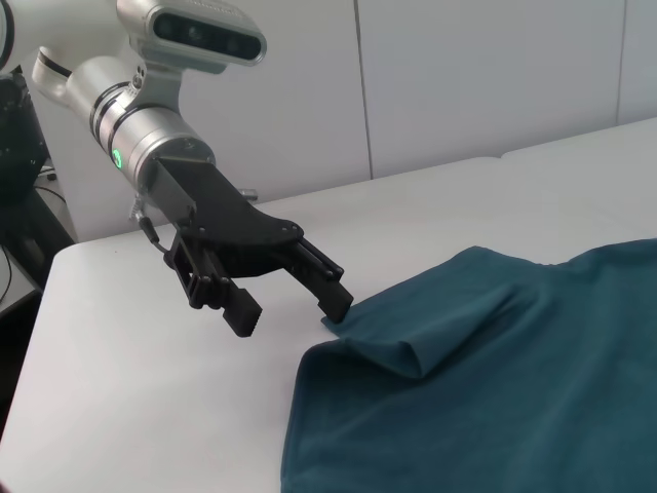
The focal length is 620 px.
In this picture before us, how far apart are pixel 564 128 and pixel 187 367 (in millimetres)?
674

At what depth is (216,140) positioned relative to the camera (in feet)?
2.626

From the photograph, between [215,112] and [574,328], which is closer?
[574,328]

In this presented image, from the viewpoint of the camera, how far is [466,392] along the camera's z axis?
439 millimetres

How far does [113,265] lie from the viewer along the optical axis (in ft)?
2.364

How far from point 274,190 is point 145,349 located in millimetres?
356

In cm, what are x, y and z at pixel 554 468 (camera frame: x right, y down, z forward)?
(12.7, 12.8, 36.5)

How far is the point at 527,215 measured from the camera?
2.289 feet

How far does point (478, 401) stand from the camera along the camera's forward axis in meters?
0.431

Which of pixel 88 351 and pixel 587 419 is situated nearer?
pixel 587 419

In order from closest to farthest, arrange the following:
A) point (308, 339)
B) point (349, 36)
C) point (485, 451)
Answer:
point (485, 451) → point (308, 339) → point (349, 36)

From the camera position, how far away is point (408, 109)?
84.7cm

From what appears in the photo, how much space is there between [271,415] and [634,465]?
0.236m

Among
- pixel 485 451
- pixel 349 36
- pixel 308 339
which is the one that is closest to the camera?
pixel 485 451

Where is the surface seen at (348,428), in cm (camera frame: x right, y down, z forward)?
(0.9, 12.3, 42.3)

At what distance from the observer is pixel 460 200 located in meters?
0.758

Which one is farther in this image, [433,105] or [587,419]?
[433,105]

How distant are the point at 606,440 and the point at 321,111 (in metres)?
0.556

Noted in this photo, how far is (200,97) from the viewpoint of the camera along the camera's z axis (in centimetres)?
77.2

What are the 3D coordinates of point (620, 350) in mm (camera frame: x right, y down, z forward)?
(210, 76, 461)

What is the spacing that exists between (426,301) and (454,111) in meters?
0.402

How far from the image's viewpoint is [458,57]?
83.1 centimetres
